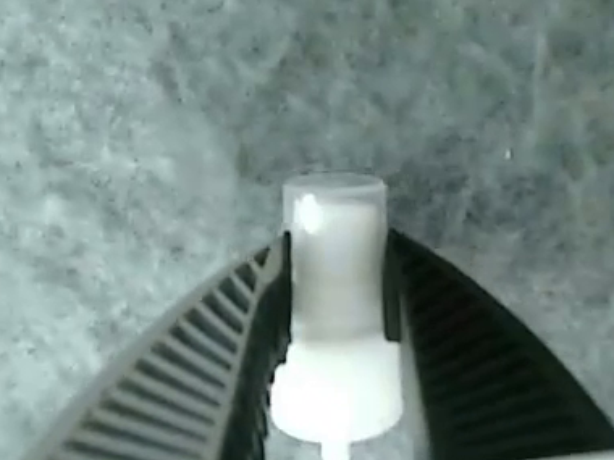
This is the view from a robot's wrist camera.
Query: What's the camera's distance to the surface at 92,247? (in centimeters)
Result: 15.0 cm
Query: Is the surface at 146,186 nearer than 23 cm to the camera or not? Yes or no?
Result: Yes
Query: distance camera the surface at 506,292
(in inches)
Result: 5.3 in
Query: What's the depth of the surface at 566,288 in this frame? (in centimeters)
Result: 13.3 cm
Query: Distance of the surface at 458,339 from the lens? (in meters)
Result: 0.102 m
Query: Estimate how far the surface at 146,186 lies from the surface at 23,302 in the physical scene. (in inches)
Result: 1.5 in
